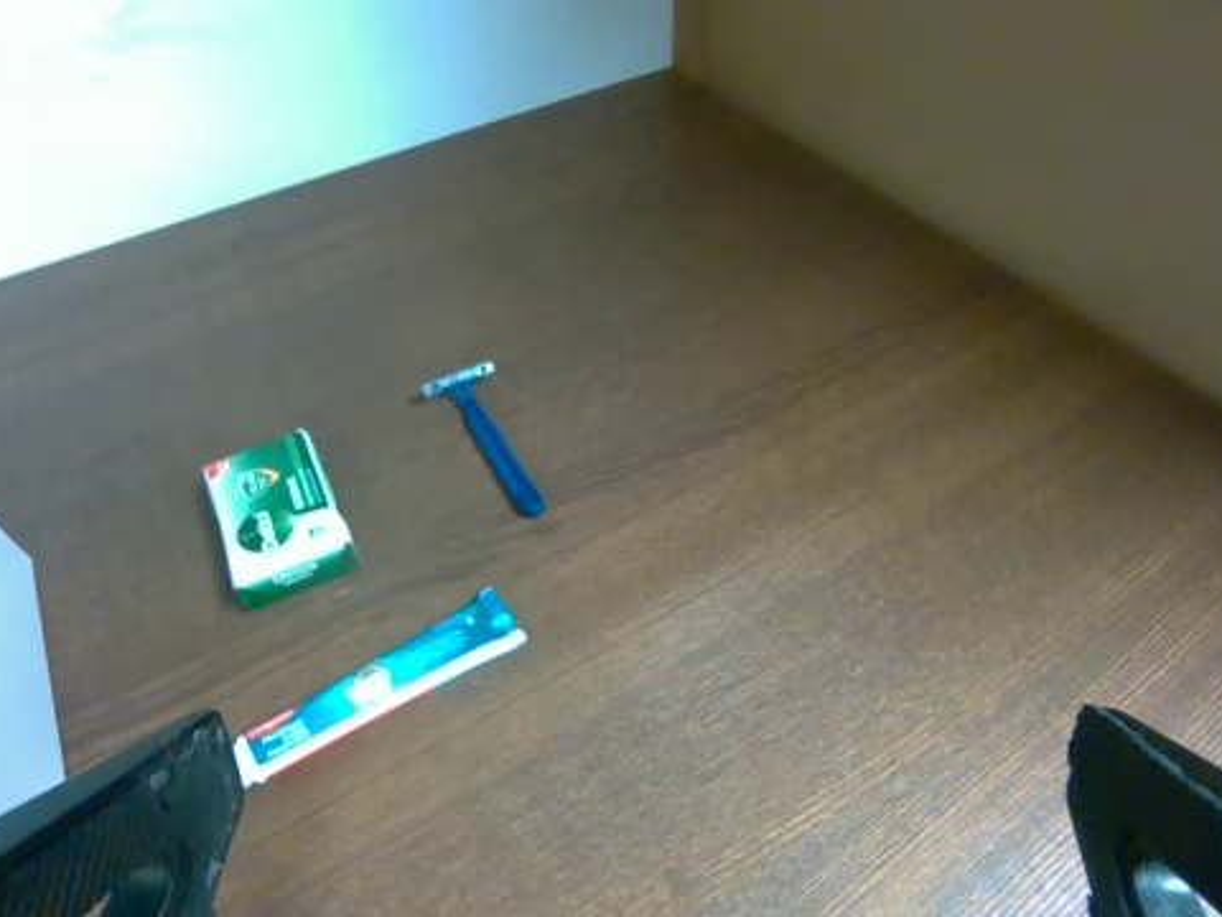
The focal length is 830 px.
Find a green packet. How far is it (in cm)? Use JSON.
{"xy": [286, 536], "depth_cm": 40.2}
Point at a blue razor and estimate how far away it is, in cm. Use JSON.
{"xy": [454, 385], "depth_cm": 50.1}
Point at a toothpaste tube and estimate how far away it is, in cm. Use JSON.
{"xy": [477, 635], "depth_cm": 38.3}
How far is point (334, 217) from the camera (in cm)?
63.8
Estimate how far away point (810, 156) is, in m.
0.688
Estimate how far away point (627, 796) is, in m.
0.343
